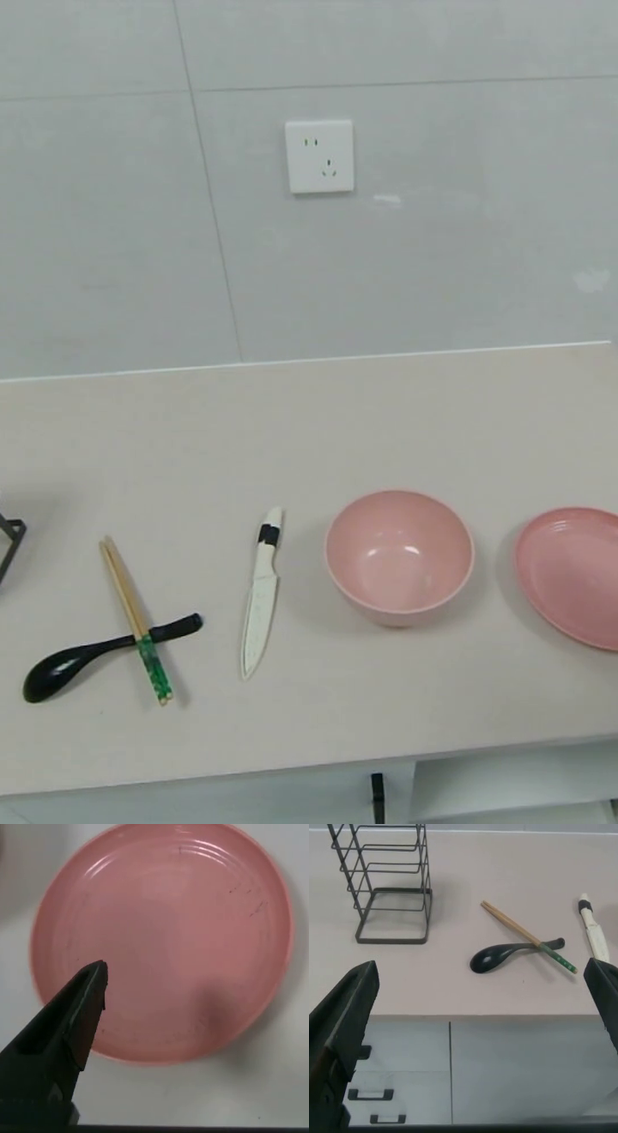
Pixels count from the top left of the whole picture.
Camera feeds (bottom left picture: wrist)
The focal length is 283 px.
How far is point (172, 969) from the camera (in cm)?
21.2
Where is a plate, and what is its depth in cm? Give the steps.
Position in the image: (163, 940)
Edges: (30, 944), (292, 944)
Size in pixels = 292 - 30 = 262 px
Actual size ≈ 18.7 cm
Depth = focal length * actual size / size in pixels = 283 * 18.7 / 262 = 20.2 cm
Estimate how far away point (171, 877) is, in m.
0.232
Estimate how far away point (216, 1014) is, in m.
0.192
